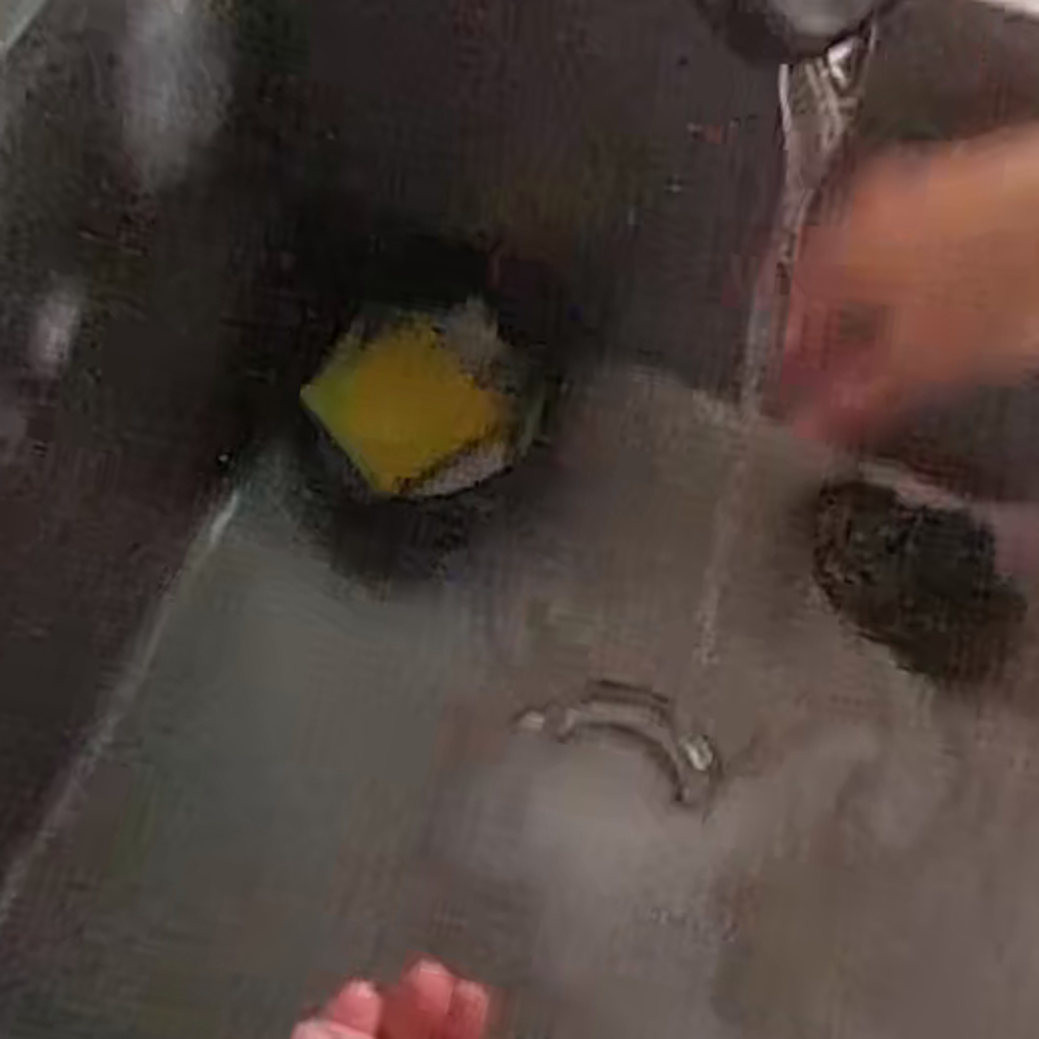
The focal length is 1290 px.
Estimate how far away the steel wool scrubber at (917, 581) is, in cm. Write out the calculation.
Endpoints: (816, 582), (1014, 582)
Real size: about 9.7 cm
Size in the image = 1014 - 816 = 198 px
Depth = focal length * real size / size in the image = 1290 * 9.7 / 198 = 63.2 cm
